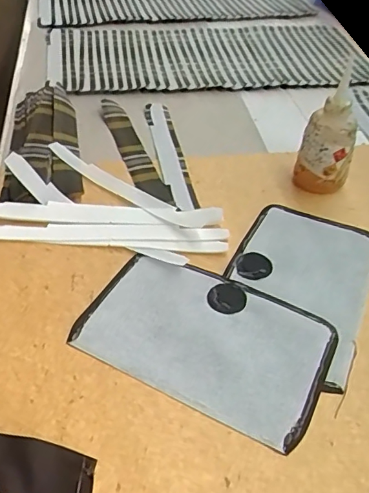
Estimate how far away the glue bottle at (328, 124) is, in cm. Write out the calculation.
Edges: (351, 56), (314, 193)
Actual size: about 16.8 cm
Apparent size = sqrt((351 - 314)^2 + (193 - 56)^2) = 142 px
Focal length: about 470 px
Distance = focal length * actual size / apparent size = 470 * 16.8 / 142 = 55.6 cm
